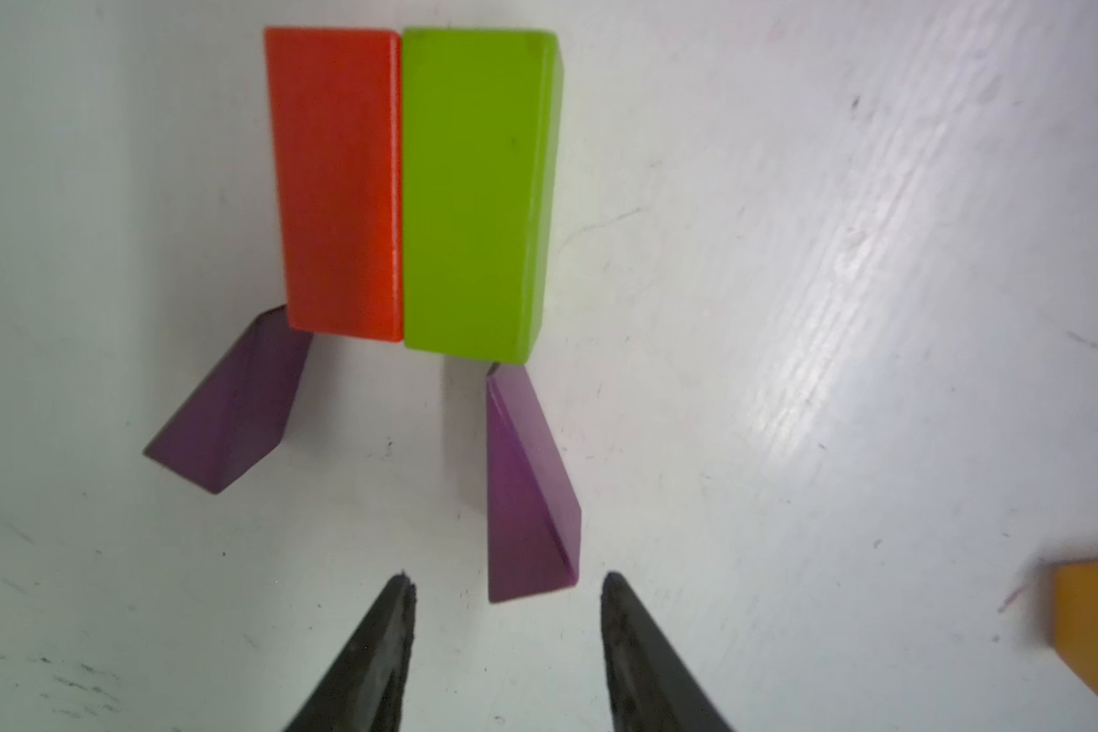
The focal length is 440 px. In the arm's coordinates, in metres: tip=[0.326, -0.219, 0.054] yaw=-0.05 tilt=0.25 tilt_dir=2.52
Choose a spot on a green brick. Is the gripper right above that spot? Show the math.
Green brick: pixel (483, 81)
Where the gripper would land: (524, 536)
Offset right in the picture ≈ -0.008 m
Offset up in the picture ≈ 0.095 m
Picture right, in the arm's axes = (cos(yaw), sin(yaw)) = (cos(-0.05), sin(-0.05)) = (0.999, -0.050)
Picture up, in the arm's axes = (-sin(yaw), cos(yaw)) = (0.050, 0.999)
Move = offset right * picture right + offset up * picture up = -0.008 * (0.999, -0.050) + 0.095 * (0.050, 0.999) = (-0.003, 0.095) m
Target = tip + move = (0.326, -0.219) + (-0.003, 0.095) = (0.323, -0.124) m
Distance to move = sqrt((-0.003)^2 + 0.095^2) = 0.095 m
Lined up (within 0.02 m)? 0.095 >= 0.02, so no
